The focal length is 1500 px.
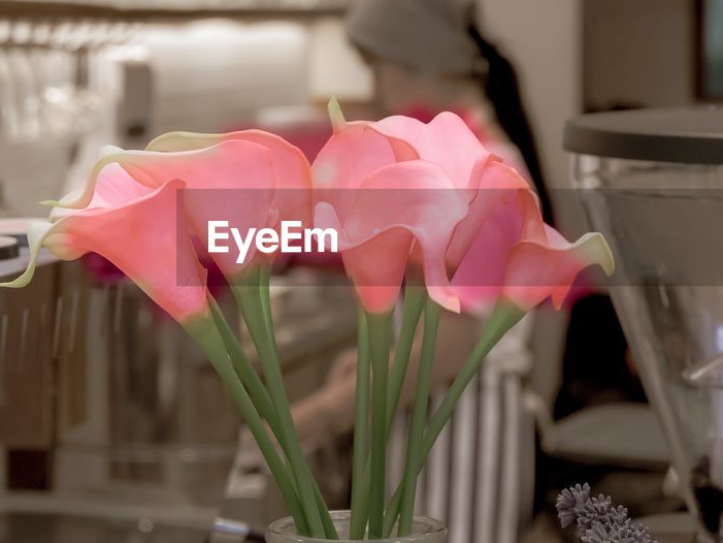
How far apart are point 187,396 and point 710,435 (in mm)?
470

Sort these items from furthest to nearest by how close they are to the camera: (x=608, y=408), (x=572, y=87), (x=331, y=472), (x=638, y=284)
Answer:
(x=572, y=87) → (x=608, y=408) → (x=331, y=472) → (x=638, y=284)

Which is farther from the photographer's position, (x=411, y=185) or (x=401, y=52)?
(x=401, y=52)

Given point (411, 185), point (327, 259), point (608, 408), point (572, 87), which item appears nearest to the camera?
point (411, 185)

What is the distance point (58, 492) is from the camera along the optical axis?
100 centimetres

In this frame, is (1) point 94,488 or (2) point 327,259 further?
(2) point 327,259

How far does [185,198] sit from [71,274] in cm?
41

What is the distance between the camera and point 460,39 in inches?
121

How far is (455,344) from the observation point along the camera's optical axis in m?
2.59

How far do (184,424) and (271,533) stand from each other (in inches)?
22.2

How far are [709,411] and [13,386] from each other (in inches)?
16.7

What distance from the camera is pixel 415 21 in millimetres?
3068

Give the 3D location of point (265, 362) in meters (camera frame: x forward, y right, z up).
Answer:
(0.66, -0.04, -0.04)

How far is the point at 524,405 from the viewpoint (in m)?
3.06

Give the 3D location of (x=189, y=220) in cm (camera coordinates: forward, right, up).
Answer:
(64, -7, 2)

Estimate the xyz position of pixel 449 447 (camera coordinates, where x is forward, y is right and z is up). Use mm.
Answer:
(2839, 166, -332)

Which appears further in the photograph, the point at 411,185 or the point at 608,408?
the point at 608,408

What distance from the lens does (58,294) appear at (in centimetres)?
100

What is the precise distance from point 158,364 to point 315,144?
2231 millimetres

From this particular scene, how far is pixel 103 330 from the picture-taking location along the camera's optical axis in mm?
1063

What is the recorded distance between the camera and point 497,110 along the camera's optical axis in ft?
11.5

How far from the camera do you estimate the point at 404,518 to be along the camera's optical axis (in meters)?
0.66

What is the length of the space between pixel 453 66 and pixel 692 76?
9.67 feet
